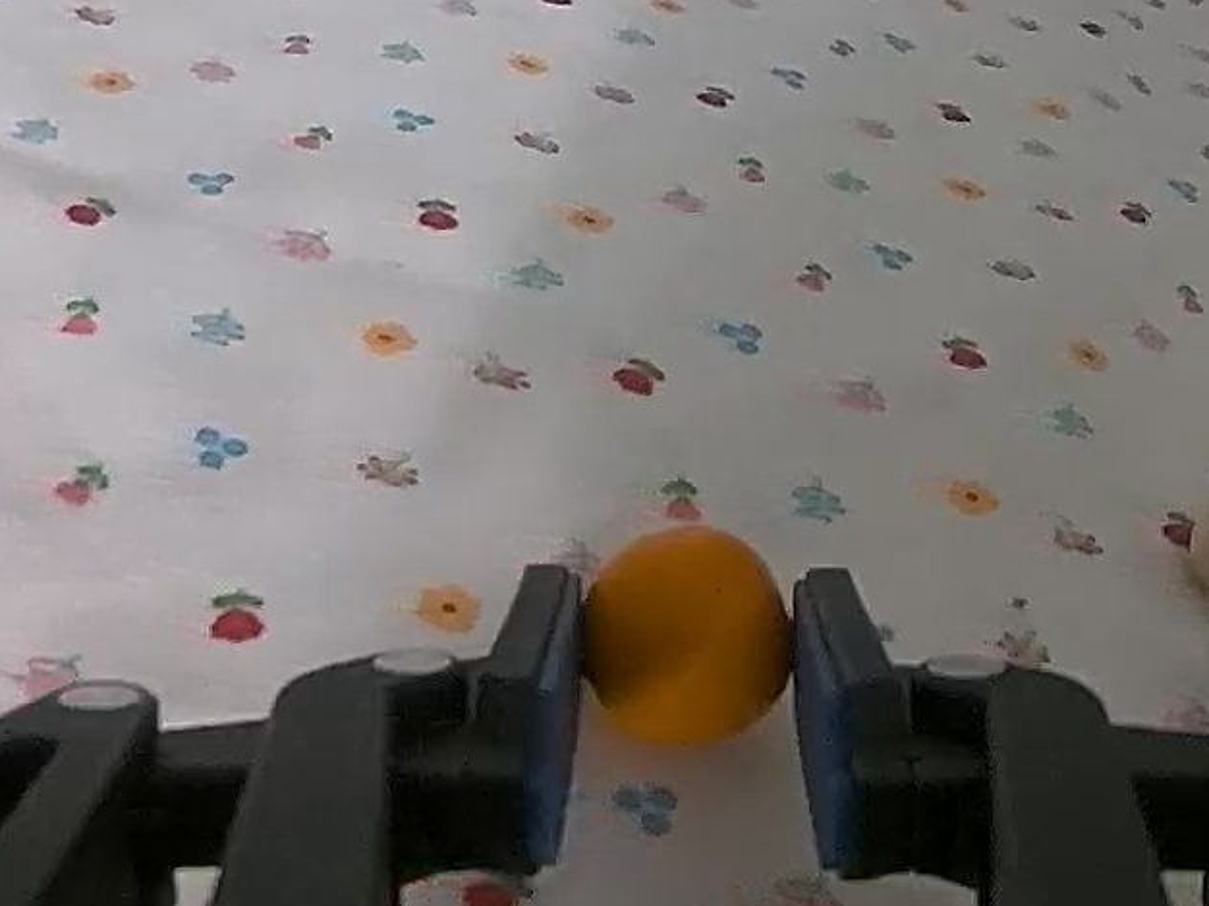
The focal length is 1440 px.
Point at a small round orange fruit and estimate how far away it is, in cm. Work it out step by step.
Pixel: (682, 632)
Edge pixels: (687, 528), (687, 746)
Span in pixels = 746 − 528 = 218 px
Actual span ≈ 2.4 cm
Depth = focal length × actual span / span in pixels = 1440 × 2.4 / 218 = 15.9 cm
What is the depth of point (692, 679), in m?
0.148
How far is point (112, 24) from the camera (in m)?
0.257
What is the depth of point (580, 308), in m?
0.226
